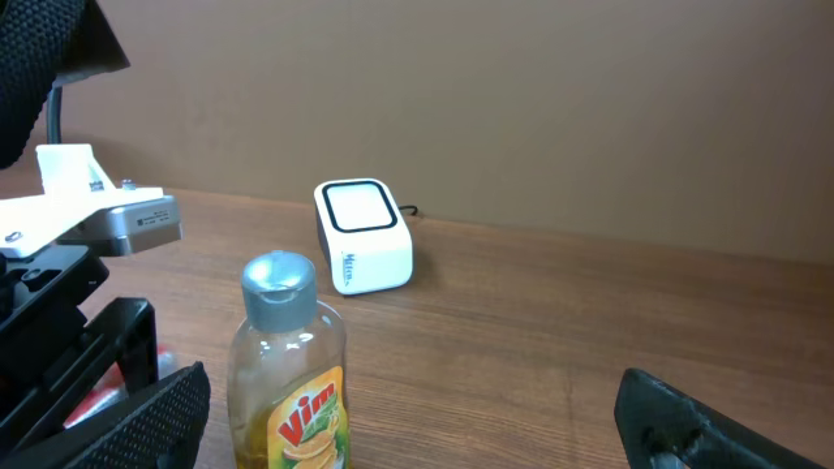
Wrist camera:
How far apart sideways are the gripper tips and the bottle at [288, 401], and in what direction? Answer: Roughly 0.056 m left.
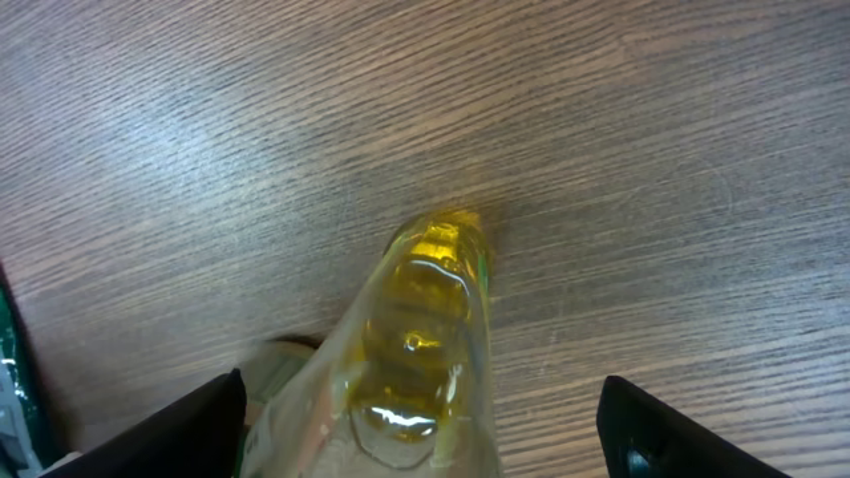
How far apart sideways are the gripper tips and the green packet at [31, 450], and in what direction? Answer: Roughly 0.215 m left.
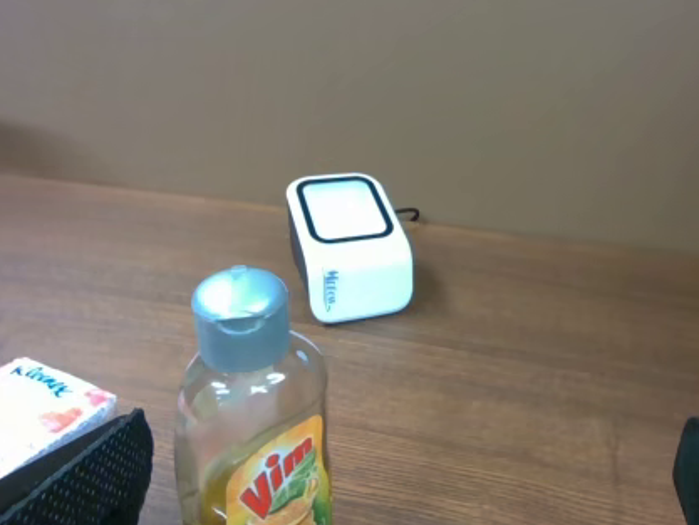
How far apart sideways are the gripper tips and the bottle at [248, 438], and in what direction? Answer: Roughly 0.057 m left.
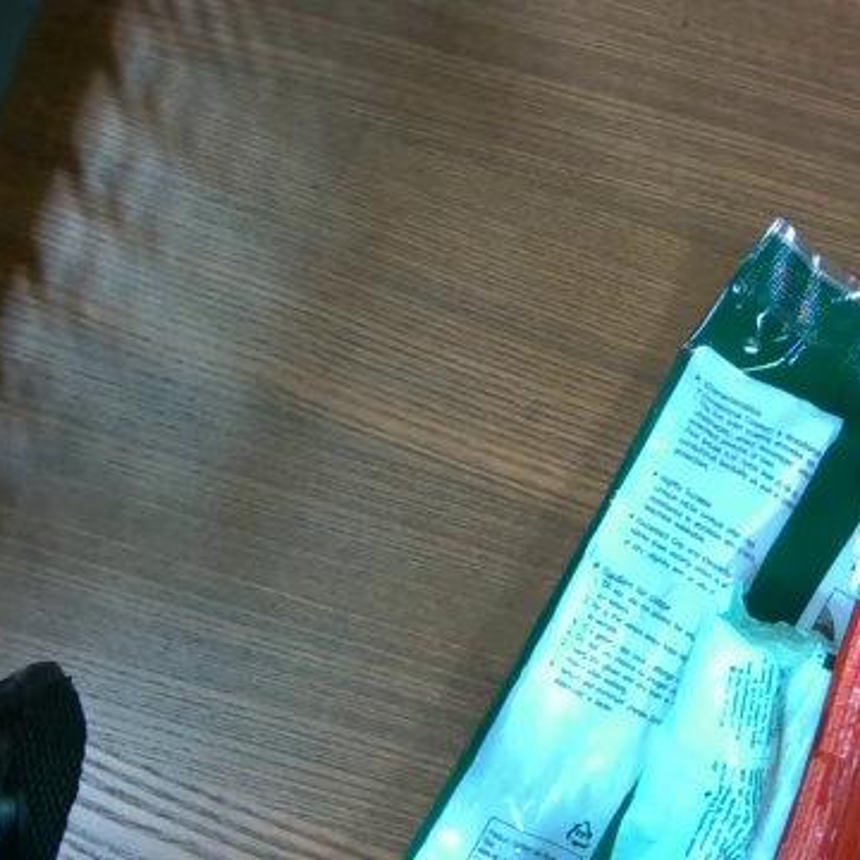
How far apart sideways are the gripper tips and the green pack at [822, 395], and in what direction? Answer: Roughly 0.109 m right.
